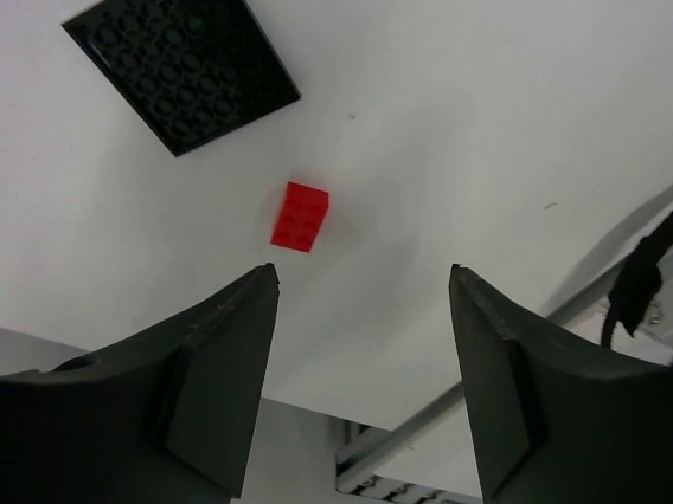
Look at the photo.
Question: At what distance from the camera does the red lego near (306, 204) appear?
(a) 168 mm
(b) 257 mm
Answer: a

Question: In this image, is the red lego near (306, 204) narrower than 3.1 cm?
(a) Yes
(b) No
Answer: a

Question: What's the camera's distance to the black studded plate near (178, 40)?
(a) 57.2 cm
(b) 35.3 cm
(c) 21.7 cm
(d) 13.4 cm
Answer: d

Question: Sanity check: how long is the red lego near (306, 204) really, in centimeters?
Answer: 2.4 cm

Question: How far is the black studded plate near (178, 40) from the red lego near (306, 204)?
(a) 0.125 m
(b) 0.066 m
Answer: b

